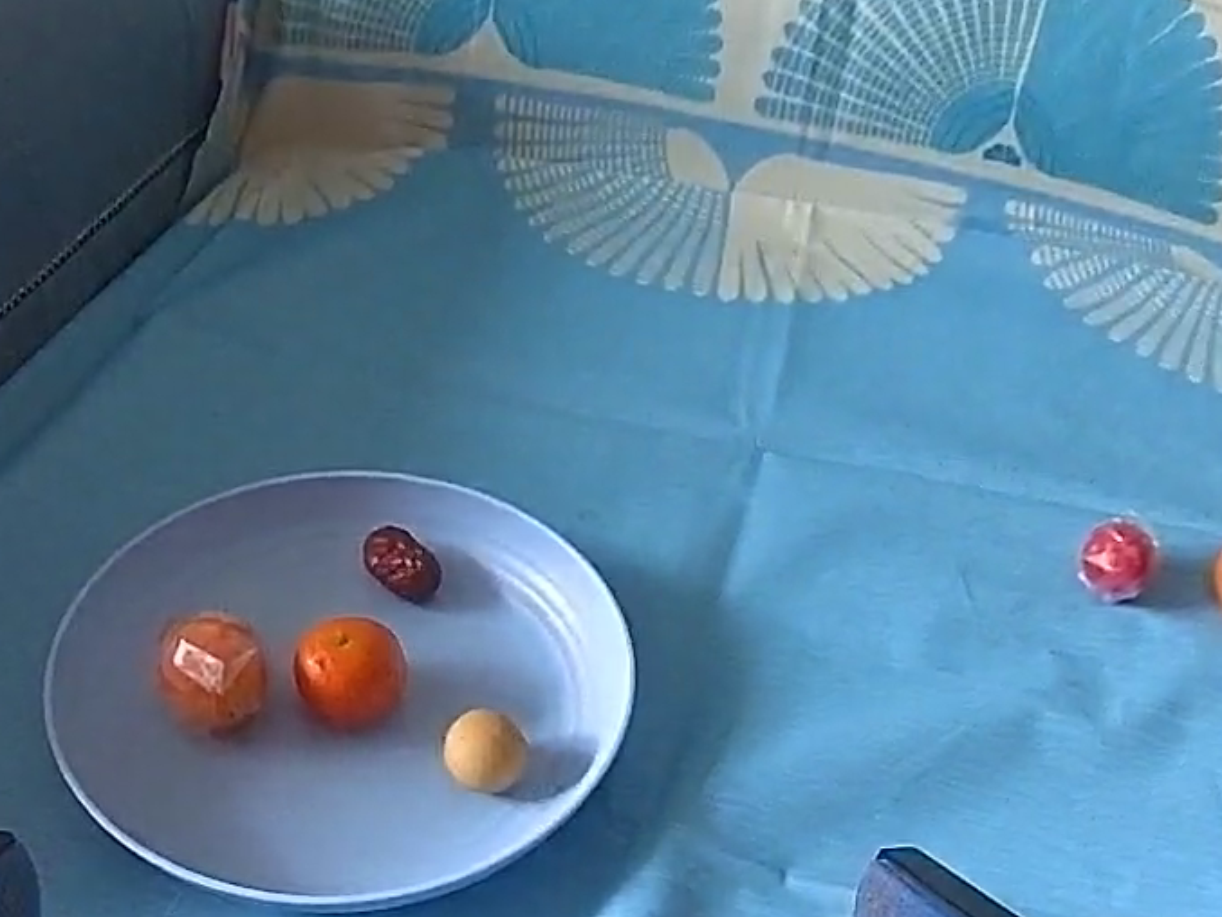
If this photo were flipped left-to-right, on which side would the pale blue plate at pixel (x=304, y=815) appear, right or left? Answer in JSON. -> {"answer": "right"}
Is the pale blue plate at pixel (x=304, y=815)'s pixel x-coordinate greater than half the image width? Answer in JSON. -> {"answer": "no"}
